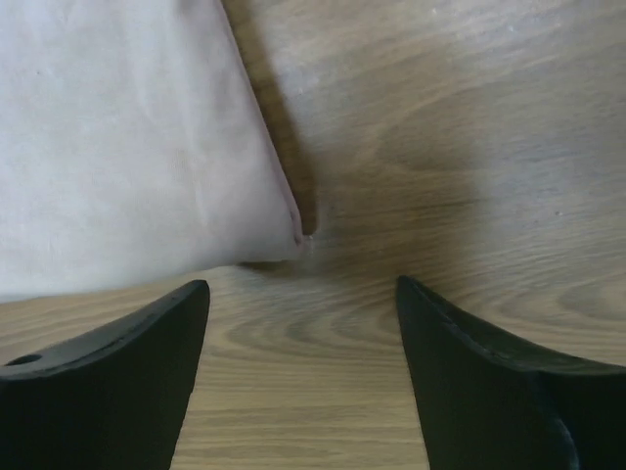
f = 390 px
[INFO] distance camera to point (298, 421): 187 millimeters
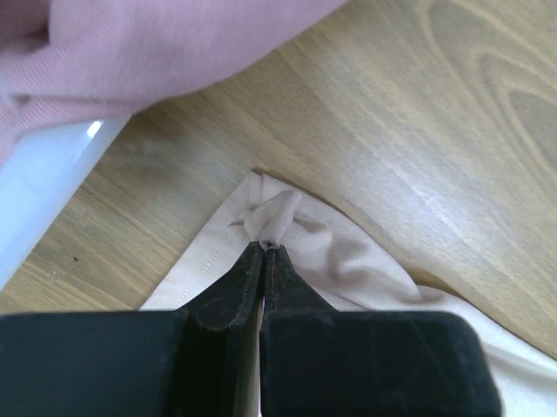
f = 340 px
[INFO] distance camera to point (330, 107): 164 millimeters
